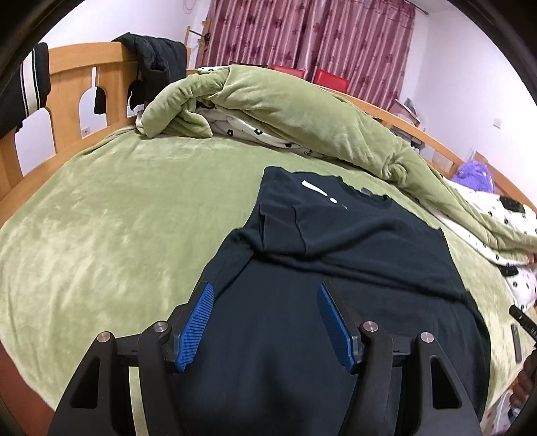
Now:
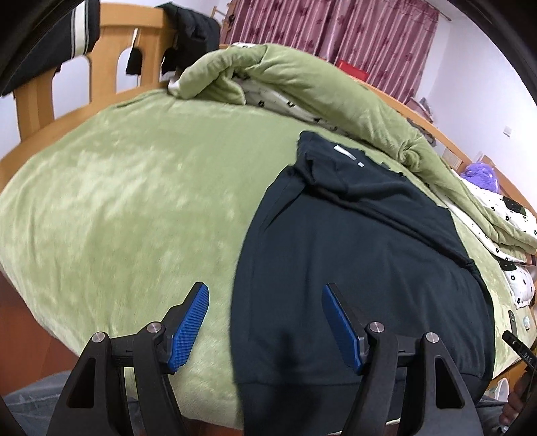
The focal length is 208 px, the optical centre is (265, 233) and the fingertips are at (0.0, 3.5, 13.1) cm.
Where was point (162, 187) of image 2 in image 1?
[106, 270]
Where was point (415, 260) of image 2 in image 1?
[393, 320]
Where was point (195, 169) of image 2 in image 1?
[139, 241]
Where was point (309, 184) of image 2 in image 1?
[258, 251]
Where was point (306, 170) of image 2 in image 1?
[257, 230]
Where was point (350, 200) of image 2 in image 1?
[311, 260]
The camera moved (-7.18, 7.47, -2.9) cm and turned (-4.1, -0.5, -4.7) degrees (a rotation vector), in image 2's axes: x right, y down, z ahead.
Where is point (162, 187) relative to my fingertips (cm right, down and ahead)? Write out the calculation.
Match in image 1: (106, 270)
Lens distortion: too large to triangulate
Depth ≈ 23.8 cm
Right of the camera ≈ -13.2 cm
Down from the camera ≈ -6.0 cm
Offset = (right, down, depth) - fingertips = (-13.2, -6.0, 23.8) - (0.0, 3.5, 13.1) = (-13.2, -9.5, 10.7) cm
Between the fingers? no
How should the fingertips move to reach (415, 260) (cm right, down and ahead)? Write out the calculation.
Match in image 1: (393, 320)
Lens distortion: too large to triangulate
Depth ≈ 25.8 cm
Right of the camera ≈ 23.2 cm
Down from the camera ≈ 4.1 cm
Offset = (right, down, depth) - fingertips = (23.2, 4.1, 25.8) - (0.0, 3.5, 13.1) = (23.2, 0.6, 12.7) cm
Between the fingers? no
